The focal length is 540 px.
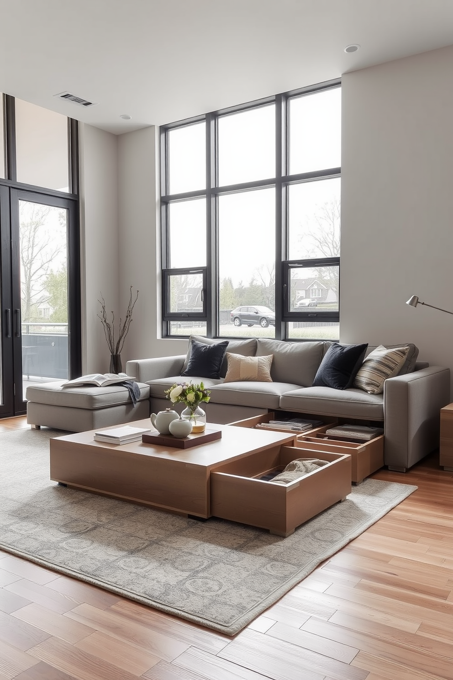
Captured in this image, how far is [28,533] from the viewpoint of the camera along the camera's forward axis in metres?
2.53

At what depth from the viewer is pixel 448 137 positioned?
4418 mm

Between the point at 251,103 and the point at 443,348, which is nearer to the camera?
the point at 443,348

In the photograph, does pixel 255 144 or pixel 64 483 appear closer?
pixel 64 483

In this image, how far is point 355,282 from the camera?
4.92 metres

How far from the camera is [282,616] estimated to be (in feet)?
5.90

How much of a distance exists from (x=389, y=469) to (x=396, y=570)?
1.58 meters

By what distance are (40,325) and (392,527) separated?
15.1 ft

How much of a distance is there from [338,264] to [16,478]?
133 inches

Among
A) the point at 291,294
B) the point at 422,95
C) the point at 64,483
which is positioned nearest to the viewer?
the point at 64,483

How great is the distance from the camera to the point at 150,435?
305cm

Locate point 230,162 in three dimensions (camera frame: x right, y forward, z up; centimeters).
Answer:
(5, 596, 197)

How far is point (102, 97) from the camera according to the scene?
216 inches

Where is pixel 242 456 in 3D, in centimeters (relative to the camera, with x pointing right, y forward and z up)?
(8, 276, -60)

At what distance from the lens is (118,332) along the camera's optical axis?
6.75 metres

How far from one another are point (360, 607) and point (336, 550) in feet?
1.51

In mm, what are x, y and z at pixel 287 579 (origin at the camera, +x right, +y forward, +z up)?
(233, 2047, -912)

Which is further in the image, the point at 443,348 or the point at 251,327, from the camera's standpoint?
the point at 251,327

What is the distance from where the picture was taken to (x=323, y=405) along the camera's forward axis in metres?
3.90

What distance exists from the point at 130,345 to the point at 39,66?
3202 millimetres

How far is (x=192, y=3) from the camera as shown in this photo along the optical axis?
3.82 metres

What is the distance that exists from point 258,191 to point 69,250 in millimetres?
2356

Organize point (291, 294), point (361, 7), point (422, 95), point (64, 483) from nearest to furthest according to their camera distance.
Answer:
point (64, 483) < point (361, 7) < point (422, 95) < point (291, 294)
